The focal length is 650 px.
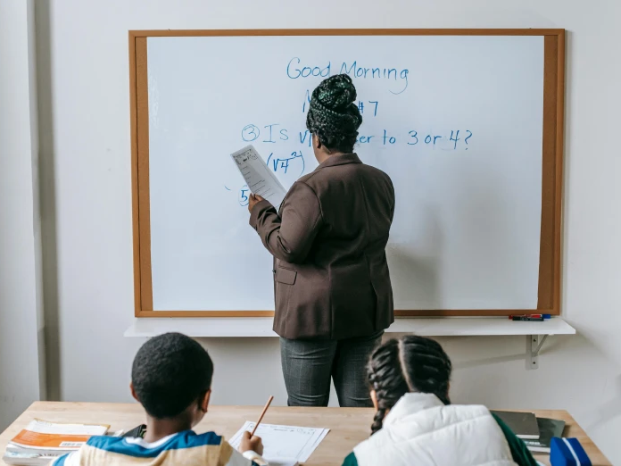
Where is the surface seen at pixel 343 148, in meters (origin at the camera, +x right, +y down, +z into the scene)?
(0.10, -0.26, 1.97)

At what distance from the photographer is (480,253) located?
2.50m

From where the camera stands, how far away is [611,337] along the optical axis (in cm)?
255

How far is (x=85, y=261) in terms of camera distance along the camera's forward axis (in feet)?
8.43

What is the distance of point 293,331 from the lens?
76.5 inches

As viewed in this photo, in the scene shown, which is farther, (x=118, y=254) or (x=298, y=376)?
(x=118, y=254)

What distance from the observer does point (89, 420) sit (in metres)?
1.62

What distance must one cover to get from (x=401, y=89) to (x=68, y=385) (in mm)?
1774

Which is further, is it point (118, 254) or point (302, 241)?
point (118, 254)

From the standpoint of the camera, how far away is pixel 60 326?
2610 millimetres

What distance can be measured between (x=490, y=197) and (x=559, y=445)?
1.37 metres

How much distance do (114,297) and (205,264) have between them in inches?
15.6

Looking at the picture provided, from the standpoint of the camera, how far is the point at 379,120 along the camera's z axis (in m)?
2.46

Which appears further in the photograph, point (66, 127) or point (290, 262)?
point (66, 127)

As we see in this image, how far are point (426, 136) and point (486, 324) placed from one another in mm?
755

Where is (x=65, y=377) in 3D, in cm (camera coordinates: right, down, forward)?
(-99, 59, 263)

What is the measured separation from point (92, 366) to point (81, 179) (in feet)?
2.47

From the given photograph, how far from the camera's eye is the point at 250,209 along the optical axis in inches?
84.2

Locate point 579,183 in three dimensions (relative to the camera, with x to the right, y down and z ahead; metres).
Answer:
(1.03, -0.19, 2.48)

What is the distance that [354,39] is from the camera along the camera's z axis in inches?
95.5

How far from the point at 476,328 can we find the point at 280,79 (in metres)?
1.19
